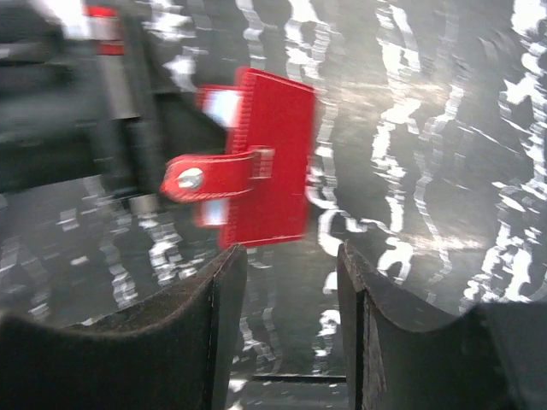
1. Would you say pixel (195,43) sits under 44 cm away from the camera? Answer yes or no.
Yes.
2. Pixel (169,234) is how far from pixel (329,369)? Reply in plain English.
My estimate is 16.4 cm.
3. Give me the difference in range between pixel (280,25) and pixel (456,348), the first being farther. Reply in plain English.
22.0 cm farther.
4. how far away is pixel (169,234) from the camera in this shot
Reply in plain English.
Approximately 29.6 cm.
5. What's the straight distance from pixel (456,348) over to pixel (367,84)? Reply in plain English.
Estimated: 24.0 cm.
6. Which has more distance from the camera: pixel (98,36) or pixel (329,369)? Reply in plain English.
Pixel (329,369) is the more distant one.
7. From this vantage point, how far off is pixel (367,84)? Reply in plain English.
Roughly 25.2 cm from the viewpoint.
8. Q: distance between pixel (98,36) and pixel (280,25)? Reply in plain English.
Around 13.0 cm, point to point.
